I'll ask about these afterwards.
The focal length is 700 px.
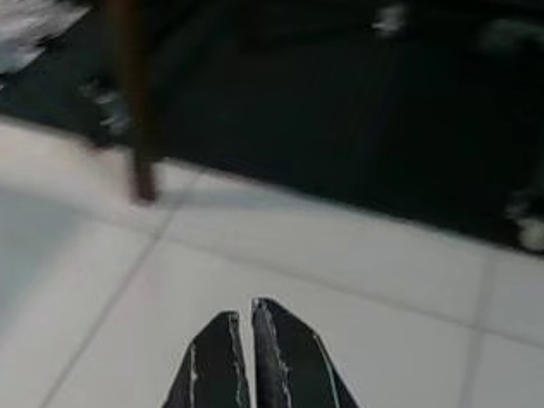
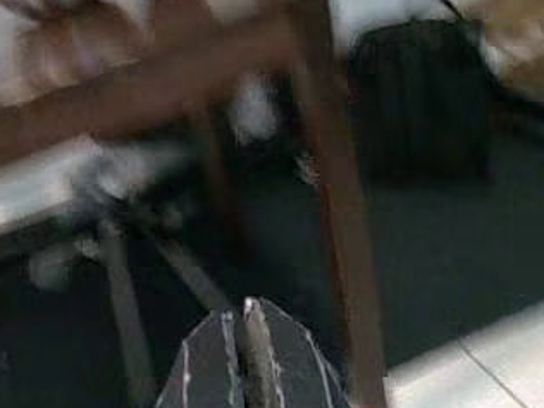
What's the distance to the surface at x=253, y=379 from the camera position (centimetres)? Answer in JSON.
{"answer_cm": 8.7}

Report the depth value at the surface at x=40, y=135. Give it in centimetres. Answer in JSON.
{"answer_cm": 60.0}

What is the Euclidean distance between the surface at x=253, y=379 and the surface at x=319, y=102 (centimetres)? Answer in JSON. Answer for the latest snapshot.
{"answer_cm": 63.1}

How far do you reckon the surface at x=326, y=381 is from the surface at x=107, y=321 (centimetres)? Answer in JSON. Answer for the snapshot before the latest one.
{"answer_cm": 99.7}

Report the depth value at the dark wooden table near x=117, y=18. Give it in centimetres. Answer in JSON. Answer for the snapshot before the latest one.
{"answer_cm": 96.5}

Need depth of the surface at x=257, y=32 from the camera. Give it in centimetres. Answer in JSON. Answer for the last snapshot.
{"answer_cm": 64.1}

